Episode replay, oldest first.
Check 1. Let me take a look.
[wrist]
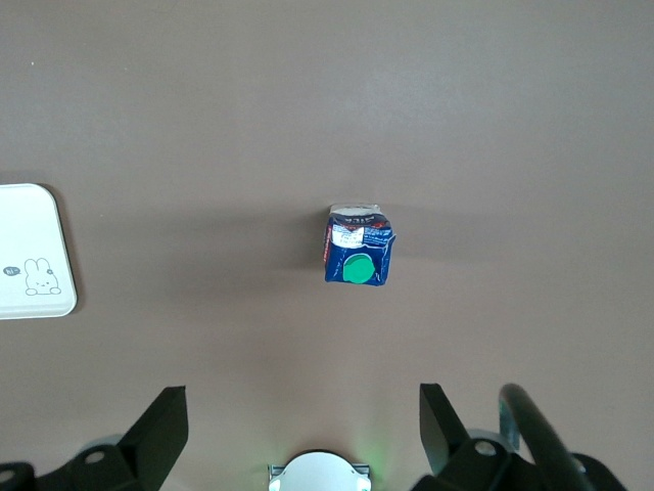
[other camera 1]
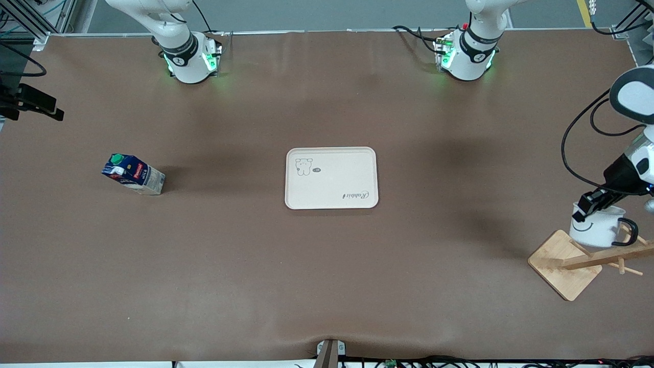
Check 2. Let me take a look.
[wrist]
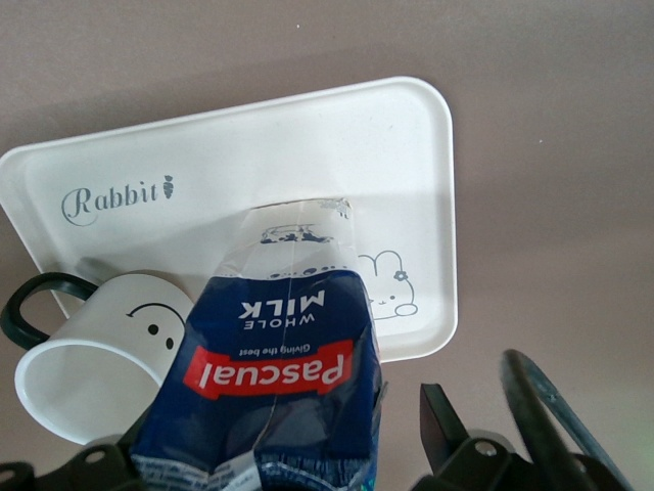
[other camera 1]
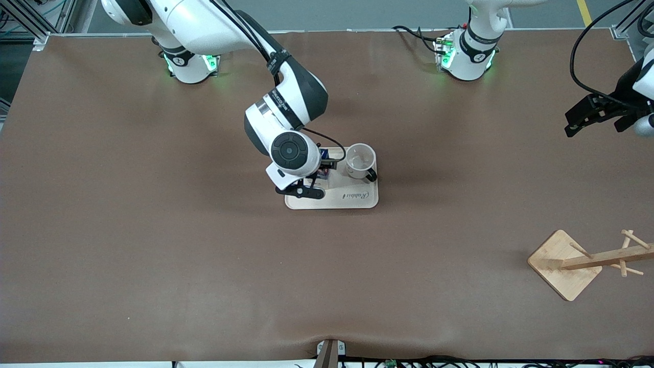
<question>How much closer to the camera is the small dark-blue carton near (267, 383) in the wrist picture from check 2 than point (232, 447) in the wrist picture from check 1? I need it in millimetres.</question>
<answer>602 mm</answer>
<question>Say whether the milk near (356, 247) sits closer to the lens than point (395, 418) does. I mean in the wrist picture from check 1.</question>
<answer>yes</answer>
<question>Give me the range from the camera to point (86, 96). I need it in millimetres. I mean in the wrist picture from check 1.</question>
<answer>~578 mm</answer>
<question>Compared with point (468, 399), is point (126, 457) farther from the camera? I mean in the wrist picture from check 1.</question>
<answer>no</answer>
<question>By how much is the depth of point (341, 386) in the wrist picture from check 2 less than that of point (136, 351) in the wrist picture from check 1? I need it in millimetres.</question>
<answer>562 mm</answer>
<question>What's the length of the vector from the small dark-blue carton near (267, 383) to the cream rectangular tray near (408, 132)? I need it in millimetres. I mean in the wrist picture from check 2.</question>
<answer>~193 mm</answer>
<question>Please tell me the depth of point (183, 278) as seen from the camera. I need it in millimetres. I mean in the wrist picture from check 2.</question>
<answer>~306 mm</answer>
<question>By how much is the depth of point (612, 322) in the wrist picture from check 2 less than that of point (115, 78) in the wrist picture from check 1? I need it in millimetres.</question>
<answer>235 mm</answer>
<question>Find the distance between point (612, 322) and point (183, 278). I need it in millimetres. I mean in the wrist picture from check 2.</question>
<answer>~359 mm</answer>
